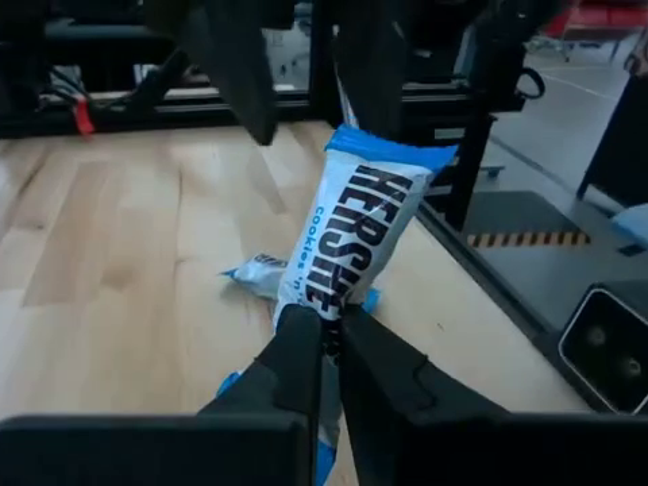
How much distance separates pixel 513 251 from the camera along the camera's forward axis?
1.93 m

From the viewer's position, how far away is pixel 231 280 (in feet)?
0.88

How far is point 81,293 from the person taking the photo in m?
0.25

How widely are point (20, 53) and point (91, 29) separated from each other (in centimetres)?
30.0

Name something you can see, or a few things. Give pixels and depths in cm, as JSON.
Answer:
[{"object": "blue-and-white candy bar", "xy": [354, 236], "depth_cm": 10.2}]

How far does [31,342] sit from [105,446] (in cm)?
22.9

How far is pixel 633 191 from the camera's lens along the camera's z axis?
2104 millimetres

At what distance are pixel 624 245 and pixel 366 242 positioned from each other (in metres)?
2.34

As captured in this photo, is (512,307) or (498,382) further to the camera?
(512,307)

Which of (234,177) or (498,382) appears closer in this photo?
(498,382)

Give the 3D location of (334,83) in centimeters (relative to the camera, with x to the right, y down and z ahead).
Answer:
(1.1, -18.8, 51.7)

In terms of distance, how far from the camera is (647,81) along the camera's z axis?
200.3cm

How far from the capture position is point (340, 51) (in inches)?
7.12

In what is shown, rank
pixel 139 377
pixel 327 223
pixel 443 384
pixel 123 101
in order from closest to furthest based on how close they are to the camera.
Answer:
pixel 443 384
pixel 327 223
pixel 139 377
pixel 123 101

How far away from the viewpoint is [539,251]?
6.389 feet

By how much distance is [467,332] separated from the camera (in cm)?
24.6

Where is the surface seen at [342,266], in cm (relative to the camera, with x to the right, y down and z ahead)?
(0.4, 0.5, 10.2)

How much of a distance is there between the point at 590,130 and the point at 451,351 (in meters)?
3.45
